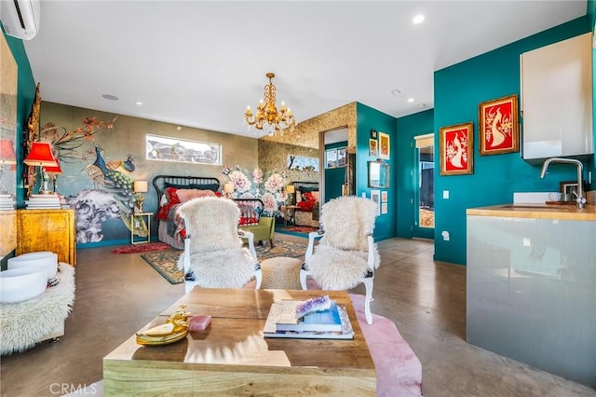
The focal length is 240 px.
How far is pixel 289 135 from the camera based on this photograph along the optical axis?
651cm

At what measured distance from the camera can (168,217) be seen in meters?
4.96

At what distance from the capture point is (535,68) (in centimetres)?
216

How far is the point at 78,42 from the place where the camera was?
9.23ft

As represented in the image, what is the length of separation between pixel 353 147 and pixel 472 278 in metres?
3.46

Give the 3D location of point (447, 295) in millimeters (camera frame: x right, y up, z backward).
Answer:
(1560, -1016, -2531)

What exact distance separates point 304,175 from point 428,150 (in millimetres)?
3825

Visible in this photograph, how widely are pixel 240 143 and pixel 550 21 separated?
629cm

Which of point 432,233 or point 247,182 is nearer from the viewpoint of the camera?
point 432,233

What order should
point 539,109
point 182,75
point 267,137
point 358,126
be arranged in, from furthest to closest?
point 267,137, point 358,126, point 182,75, point 539,109

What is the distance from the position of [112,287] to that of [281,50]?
3419mm

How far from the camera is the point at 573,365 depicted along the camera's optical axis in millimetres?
1354

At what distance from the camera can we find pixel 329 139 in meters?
7.61

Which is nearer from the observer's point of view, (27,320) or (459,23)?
(27,320)

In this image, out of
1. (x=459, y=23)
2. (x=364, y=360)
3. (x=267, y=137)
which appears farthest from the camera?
(x=267, y=137)

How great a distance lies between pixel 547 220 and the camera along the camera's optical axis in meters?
1.43

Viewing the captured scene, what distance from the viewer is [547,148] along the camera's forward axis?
213 centimetres

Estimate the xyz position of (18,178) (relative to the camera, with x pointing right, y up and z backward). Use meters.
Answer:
(-3.08, 0.22, -2.67)

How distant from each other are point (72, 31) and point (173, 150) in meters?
3.50

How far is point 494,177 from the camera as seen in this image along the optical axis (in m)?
3.18

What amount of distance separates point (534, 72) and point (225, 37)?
306cm

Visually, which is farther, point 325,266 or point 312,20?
point 312,20

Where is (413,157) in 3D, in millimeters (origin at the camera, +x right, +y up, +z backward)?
(2622, 916, -5484)
